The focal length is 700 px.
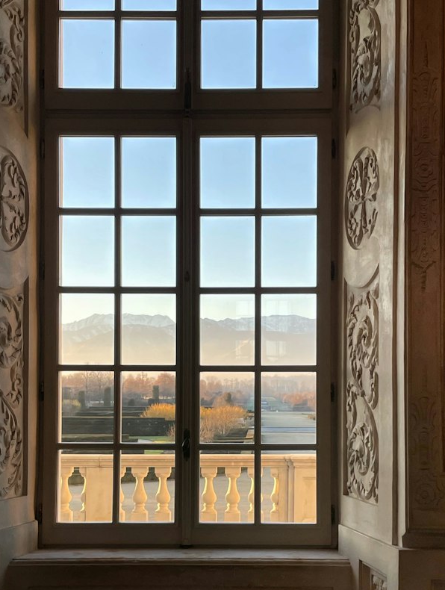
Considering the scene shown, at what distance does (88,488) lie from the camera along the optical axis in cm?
325

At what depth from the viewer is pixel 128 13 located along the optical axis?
3429mm

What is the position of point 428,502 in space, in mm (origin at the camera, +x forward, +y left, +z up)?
(2526, -770, -776)

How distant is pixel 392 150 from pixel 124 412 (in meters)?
1.66

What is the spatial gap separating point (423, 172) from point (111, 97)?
1553mm

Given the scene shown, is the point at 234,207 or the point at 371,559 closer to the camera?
the point at 371,559

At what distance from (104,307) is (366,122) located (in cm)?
145

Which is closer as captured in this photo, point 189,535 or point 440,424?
point 440,424

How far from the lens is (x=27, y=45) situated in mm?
3356

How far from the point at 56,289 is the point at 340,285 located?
1320 mm

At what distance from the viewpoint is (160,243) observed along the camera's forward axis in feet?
11.0

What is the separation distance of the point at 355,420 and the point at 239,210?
111cm

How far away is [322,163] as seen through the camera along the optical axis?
3.28m

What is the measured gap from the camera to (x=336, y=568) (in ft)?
9.45

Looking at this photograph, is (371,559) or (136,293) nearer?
(371,559)

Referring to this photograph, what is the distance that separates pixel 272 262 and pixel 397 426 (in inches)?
40.4

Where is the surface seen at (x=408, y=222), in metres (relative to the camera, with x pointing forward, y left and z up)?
(2.63, -0.70, 0.27)

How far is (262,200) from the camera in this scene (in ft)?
10.9

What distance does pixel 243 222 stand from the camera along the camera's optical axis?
3315 mm

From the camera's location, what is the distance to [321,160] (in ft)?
10.8

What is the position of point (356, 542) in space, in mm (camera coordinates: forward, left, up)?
(2852, -562, -1040)
